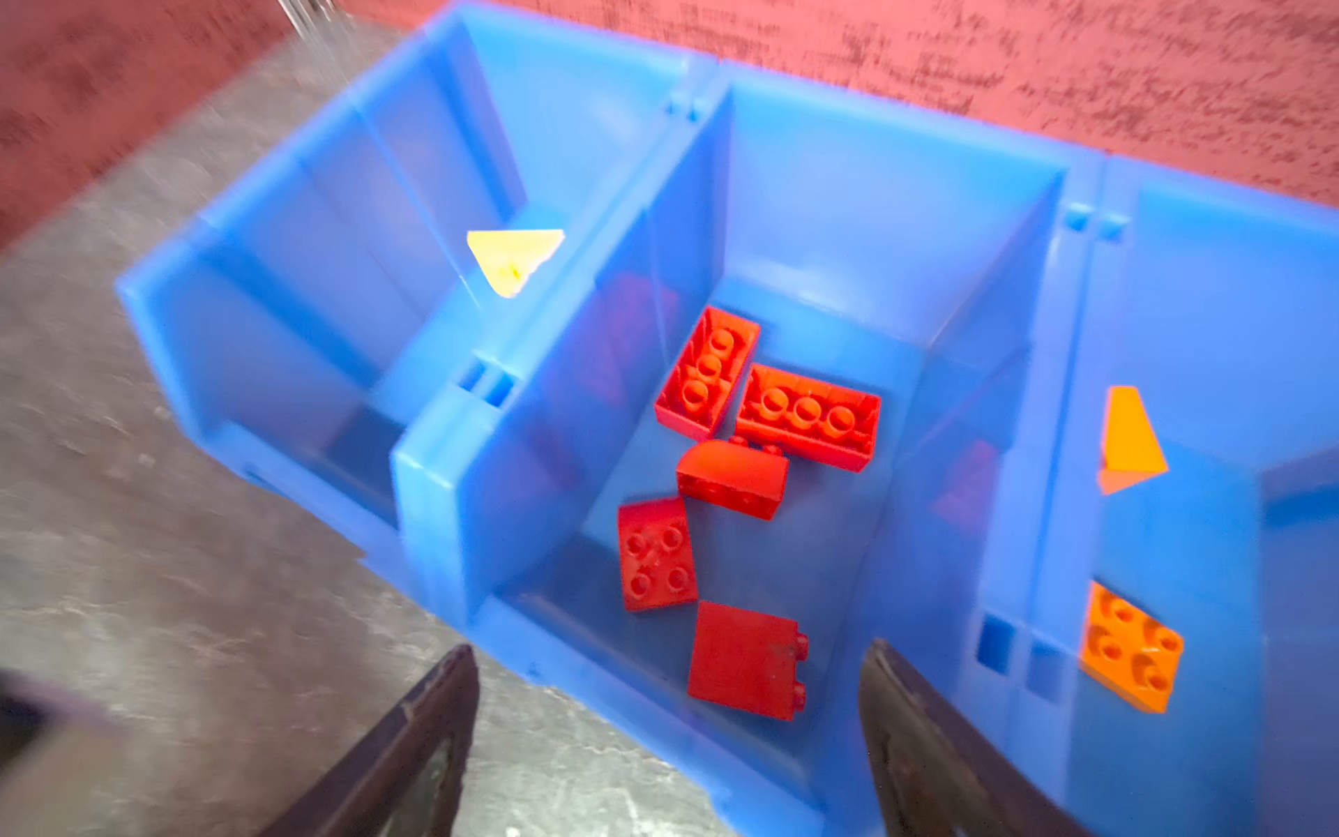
**Question:** What width must the gripper clear to close on the red lego seen at column 750, row 646?
**Answer:** roughly 3.8 centimetres

**Question:** Please determine how far apart the red lego seen at column 750, row 646 and the orange brick seen at column 1132, row 646 are.
**Answer:** My estimate is 15.2 centimetres.

**Question:** Could you estimate how far the red lego seen at column 750, row 646 is from the camera?
**Answer:** 17.9 centimetres or so.

